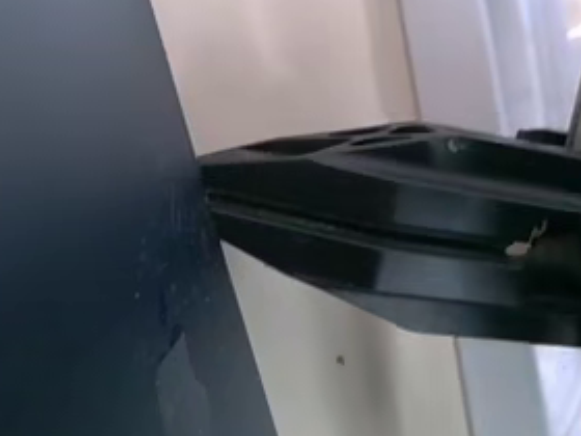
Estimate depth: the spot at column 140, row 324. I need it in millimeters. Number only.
84
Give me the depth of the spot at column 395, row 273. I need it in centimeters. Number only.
11.6
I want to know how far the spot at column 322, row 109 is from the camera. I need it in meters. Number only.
0.174
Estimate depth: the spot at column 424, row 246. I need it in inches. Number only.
4.6
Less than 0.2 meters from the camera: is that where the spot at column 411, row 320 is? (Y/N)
Y.
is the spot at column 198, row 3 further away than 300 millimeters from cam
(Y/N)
N.
